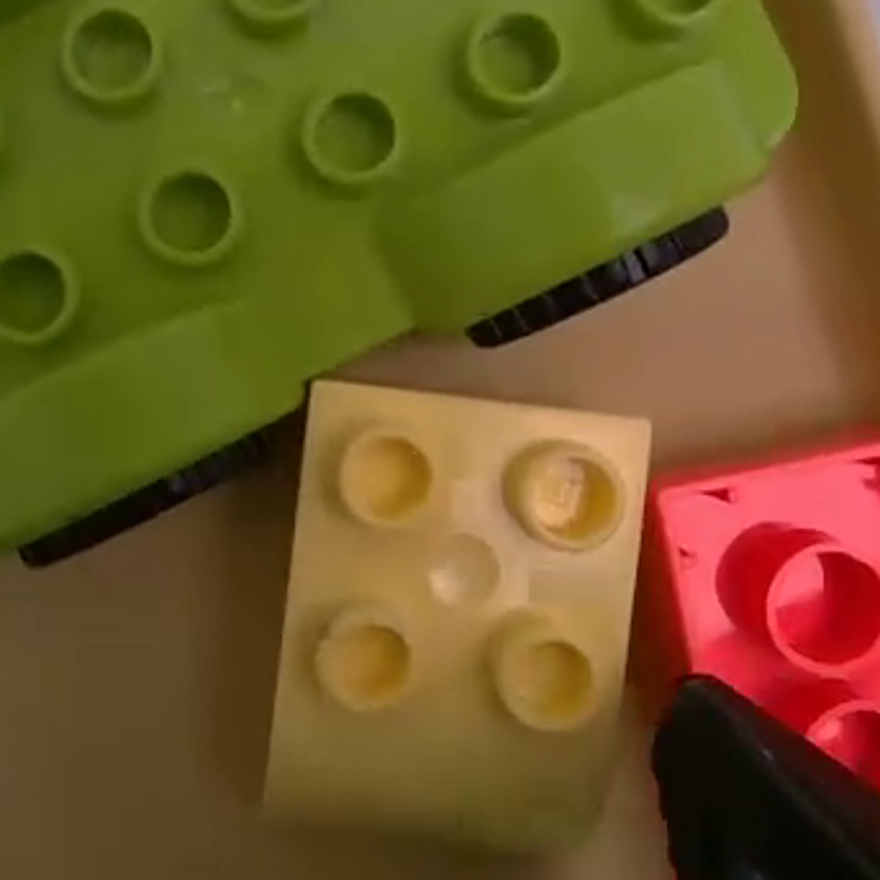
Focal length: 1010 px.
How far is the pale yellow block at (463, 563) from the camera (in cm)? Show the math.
Actual size ≈ 4.1 cm
Edges: (431, 831), (483, 401)
Size in the image = sqrt((483 - 431)^2 + (831 - 401)^2) = 433 px
Depth = focal length * actual size / size in the image = 1010 * 4.1 / 433 = 9.6 cm
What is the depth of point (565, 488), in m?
0.093
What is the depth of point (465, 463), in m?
0.092
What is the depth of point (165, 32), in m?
0.091
